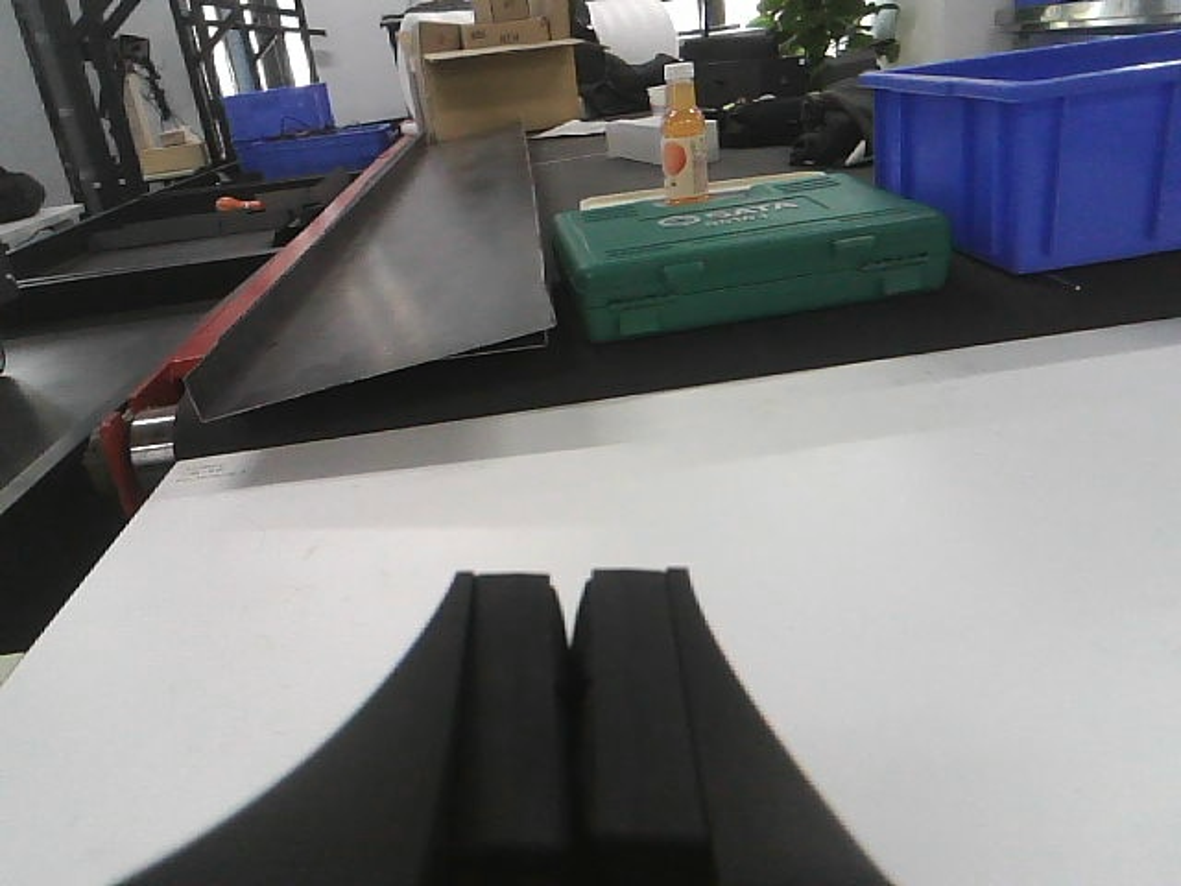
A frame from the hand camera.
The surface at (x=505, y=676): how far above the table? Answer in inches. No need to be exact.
10 inches

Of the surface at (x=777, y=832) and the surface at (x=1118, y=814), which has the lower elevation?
The surface at (x=1118, y=814)

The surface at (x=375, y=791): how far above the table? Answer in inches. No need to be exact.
10 inches

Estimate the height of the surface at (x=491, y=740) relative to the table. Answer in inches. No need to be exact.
10 inches

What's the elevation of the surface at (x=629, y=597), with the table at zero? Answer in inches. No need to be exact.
10 inches

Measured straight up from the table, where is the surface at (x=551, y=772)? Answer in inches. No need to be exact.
10 inches

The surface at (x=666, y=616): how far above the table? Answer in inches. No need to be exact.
10 inches

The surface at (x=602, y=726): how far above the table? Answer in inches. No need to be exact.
10 inches

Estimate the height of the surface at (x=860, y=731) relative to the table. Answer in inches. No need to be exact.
0 inches

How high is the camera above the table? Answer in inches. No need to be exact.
12 inches

